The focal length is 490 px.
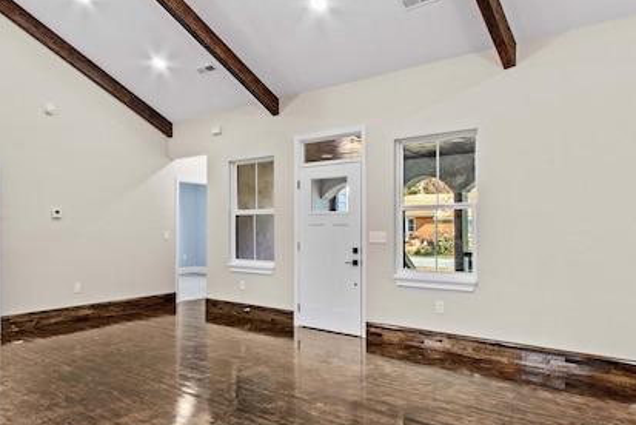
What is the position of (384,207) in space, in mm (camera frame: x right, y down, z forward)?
(717, -54, 5442)

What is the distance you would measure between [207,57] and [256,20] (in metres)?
1.07

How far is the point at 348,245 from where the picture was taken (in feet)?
18.7

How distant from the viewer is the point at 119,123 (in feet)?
23.0

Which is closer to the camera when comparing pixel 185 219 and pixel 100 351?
pixel 100 351

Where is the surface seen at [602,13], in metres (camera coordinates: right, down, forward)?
(2.31, -1.62, 4.19)

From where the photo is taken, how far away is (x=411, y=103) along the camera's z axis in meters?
5.27

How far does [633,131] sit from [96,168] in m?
6.23

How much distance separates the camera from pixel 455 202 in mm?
5070

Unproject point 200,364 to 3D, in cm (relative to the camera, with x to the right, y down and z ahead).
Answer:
(-109, 140, 437)

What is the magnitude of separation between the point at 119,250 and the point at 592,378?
598 cm

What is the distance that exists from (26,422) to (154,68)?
4.63m

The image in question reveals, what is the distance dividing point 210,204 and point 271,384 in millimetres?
3790

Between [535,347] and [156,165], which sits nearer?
[535,347]

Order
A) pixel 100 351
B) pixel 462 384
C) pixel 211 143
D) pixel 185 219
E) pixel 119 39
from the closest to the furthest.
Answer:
pixel 462 384
pixel 100 351
pixel 119 39
pixel 211 143
pixel 185 219

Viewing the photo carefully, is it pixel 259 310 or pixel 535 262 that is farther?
pixel 259 310

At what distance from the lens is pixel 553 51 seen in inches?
176

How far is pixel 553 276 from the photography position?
442 cm

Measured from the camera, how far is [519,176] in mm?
4620

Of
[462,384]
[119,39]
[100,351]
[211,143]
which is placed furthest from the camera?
[211,143]

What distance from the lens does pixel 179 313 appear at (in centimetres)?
687

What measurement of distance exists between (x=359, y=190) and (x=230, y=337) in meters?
2.24

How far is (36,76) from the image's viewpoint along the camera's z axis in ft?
19.7
